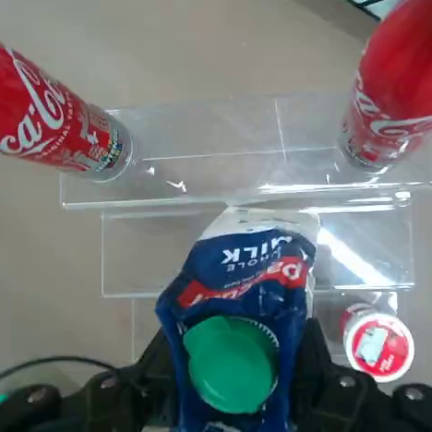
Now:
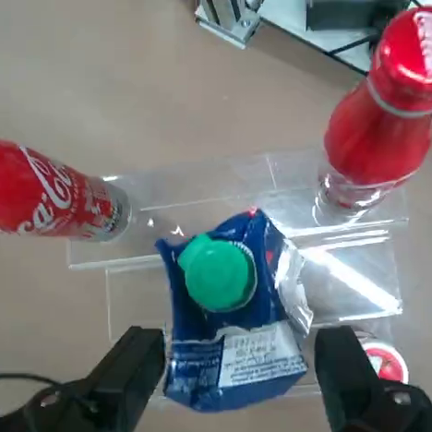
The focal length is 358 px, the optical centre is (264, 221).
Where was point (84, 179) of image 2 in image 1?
[80, 102]
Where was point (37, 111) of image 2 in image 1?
[39, 44]
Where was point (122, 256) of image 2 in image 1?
[119, 197]
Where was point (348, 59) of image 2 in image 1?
[376, 12]
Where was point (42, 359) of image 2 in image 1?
[32, 305]
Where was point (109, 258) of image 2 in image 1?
[105, 199]
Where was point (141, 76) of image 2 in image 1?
[154, 14]
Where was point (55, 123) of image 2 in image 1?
[58, 59]
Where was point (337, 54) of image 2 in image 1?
[366, 7]
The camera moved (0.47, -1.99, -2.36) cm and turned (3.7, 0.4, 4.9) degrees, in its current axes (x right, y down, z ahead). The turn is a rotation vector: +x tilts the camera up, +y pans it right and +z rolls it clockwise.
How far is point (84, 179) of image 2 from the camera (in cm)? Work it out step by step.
In image 1: (80, 102)
Lens distortion: small
With the camera's turn undone = (80, 102) rotated by (-3.7, -0.4, -4.9) degrees = (72, 143)
Parallax in y = 143 - 179 = -36 px
Pixels from centre = 143 - 221 = -78 px
Depth = (focal length × move down - pixels from centre × move ahead) / parallax = (358 × (-1.99) - (-78) × (-2.36)) / (-36) = (-712.42 - 184.08) / (-36) = -896.5 / (-36) = 24.9 cm
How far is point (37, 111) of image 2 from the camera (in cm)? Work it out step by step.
In image 1: (39, 44)
Lens distortion: small
With the camera's turn undone = (39, 44) rotated by (-3.7, -0.4, -4.9) degrees = (29, 90)
Parallax in y = 90 - 111 = -21 px
Pixels from centre = 90 - 221 = -131 px
Depth = (focal length × move down - pixels from centre × move ahead) / parallax = (358 × (-1.99) - (-131) × (-2.36)) / (-21) = (-712.42 - 309.16) / (-21) = -1021.58 / (-21) = 48.6 cm
